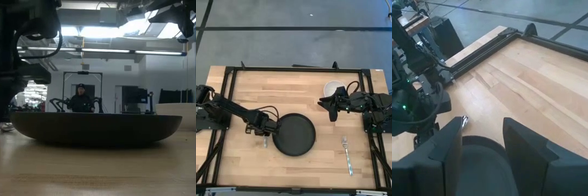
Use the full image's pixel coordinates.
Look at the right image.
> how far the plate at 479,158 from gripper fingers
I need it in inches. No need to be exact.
Around 12 in
